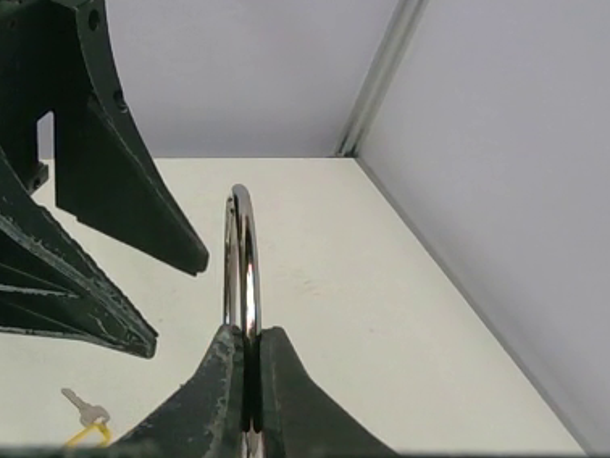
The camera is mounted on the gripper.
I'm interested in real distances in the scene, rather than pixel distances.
Question: I'm wondering how far the spot at <404, 129> is from the spot at <421, 433>.
Answer: ~506 millimetres

Question: Find how much deeper the spot at <383, 424> is than the spot at <16, 234> in this image.
Answer: ~457 millimetres

Question: depth of the spot at <530, 199>
Answer: ~820 millimetres

Question: If I'm looking through this camera, how far away is the spot at <89, 199>?
Answer: ~273 millimetres

Question: I'd like to know which is nearer the camera: the spot at <418, 176> or the spot at <421, 433>.
Answer: The spot at <421, 433>

Question: distance from the spot at <530, 199> to the spot at <89, 199>?
Answer: ~666 millimetres

Question: is the spot at <404, 129> closer than 400 millimetres to the camera
Yes or no?
Answer: No

Question: Estimate the distance that separates the spot at <418, 176> and the spot at <383, 424>.
Answer: ~444 millimetres

